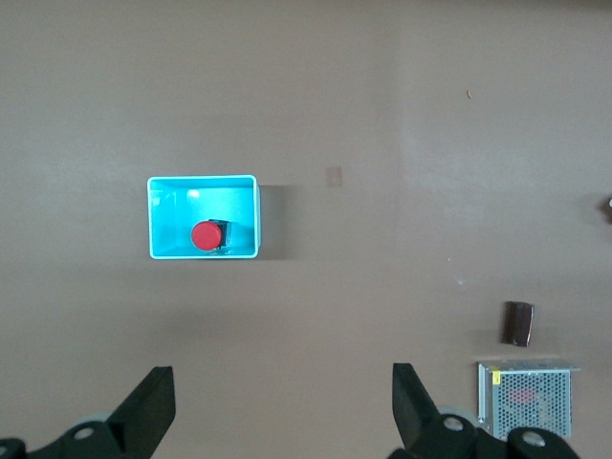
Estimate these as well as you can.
Would a 2 centimetres slot accommodate the red button at column 207, row 231 widthwise? No.
Depth estimate for the red button at column 207, row 231, please. In cm, please. The red button at column 207, row 231 sits about 47.0 centimetres away.
